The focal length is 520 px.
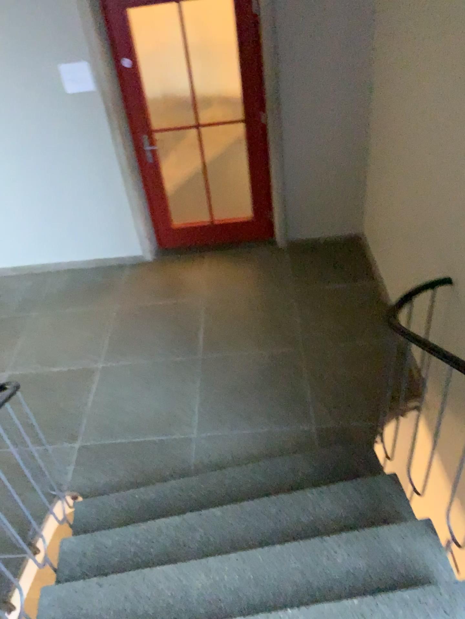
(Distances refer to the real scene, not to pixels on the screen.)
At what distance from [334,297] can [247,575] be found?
7.91ft

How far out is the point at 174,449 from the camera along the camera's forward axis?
10.1 feet

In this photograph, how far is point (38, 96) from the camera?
385 cm

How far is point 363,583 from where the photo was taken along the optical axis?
1.97 metres

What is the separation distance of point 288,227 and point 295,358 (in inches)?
54.9

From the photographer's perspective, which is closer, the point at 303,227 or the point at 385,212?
the point at 385,212

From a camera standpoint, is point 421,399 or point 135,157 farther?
point 135,157

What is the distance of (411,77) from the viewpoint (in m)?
2.91

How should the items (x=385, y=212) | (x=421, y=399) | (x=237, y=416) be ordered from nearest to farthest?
(x=421, y=399), (x=237, y=416), (x=385, y=212)

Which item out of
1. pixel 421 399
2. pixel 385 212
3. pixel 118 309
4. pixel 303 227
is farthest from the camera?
pixel 303 227

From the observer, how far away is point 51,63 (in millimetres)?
3697

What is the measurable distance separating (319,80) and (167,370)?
7.80ft

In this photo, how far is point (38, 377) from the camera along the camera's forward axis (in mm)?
3674

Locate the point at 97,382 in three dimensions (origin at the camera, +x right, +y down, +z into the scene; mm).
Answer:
(-933, 550, 3596)

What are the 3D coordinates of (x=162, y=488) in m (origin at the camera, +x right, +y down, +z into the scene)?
(-0.36, 0.98, 2.73)

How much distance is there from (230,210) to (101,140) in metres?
1.28

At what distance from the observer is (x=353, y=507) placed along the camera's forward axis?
2.35 metres

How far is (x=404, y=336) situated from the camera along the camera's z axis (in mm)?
2451

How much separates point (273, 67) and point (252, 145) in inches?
25.4

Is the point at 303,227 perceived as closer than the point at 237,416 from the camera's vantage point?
No

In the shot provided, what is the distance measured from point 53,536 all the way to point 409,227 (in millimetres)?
2634

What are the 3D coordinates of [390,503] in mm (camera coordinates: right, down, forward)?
(710, 898, 2324)

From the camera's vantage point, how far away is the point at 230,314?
4016 millimetres
